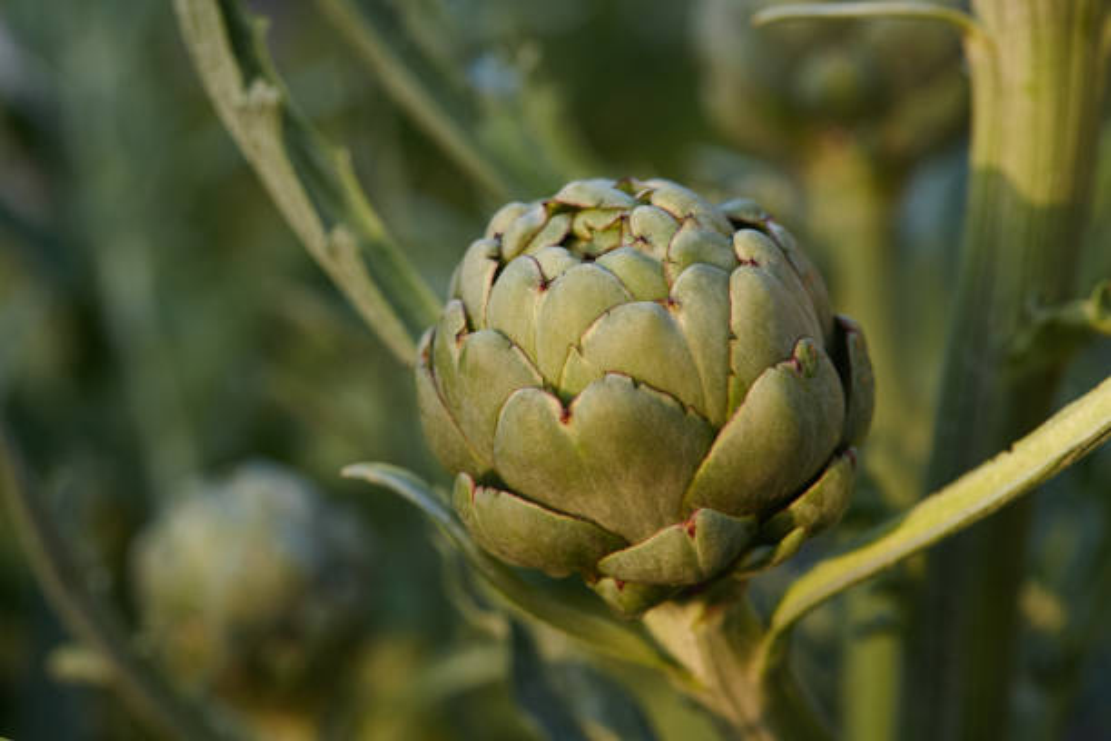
Depth estimate for the green leaf located at <514, 587>, please. In centimetres, please. Answer in JSON.
Answer:
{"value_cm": 42.9}
